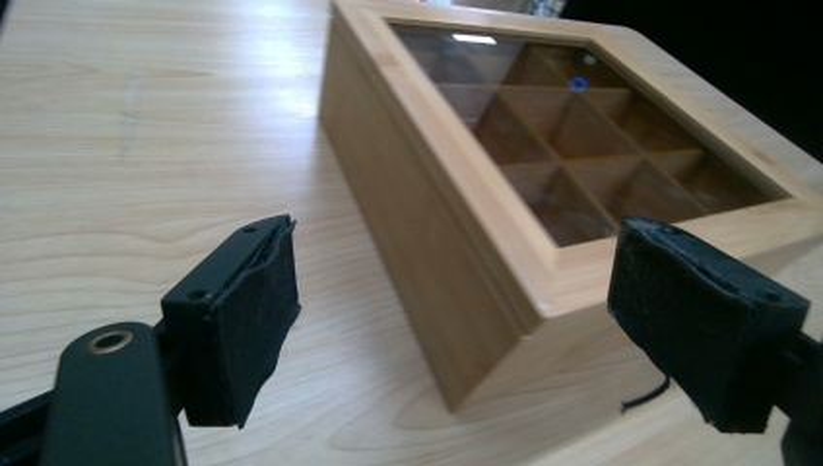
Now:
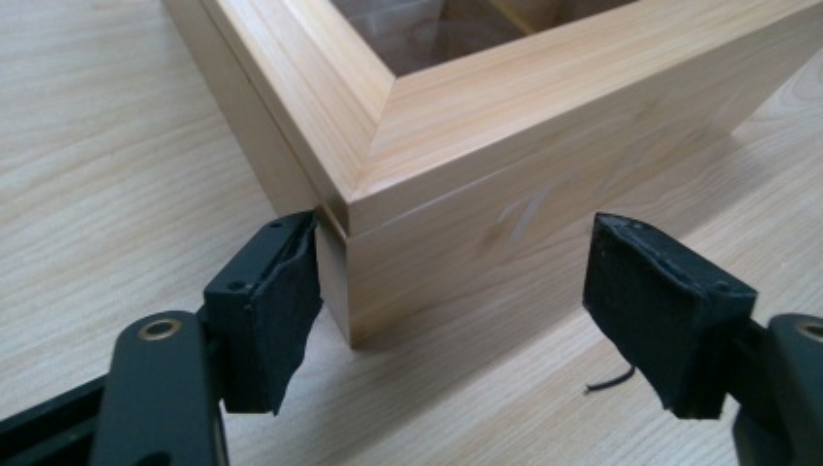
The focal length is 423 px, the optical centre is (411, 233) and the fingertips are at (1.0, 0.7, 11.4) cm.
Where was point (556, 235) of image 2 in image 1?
[600, 359]
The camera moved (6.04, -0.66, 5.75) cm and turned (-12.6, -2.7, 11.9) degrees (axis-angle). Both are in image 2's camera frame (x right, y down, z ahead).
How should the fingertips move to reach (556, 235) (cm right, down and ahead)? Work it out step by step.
Same point in image 1: (600, 359)
Lens distortion: small
Corrected for the turn = (600, 359) rotated by (12.6, 2.7, -11.9) degrees = (631, 222)
Disparity in x = 631 - 556 = 75 px
Pixels from centre = 631 - 411 = 220 px
Depth = (focal length * move right - pixels from centre * move ahead) / disparity = (423 * 6.04 - 220 * 5.75) / 75 = (2554.92 - 1265) / 75 = 1289.92 / 75 = 17.2 cm
Right of the camera = (x - centre x) * depth / focal length = (556 - 411) * 17.2 / 423 = 5.9 cm
Down from the camera = (y - centre y) * depth / focal length = (235 - 233) * 17.2 / 423 = 0.1 cm
From the fingertips = (right, down, depth) - fingertips = (5.9, 0.1, 17.2) - (1.0, 0.7, 11.4) = (4.9, -0.6, 5.8) cm
Between the fingers? no
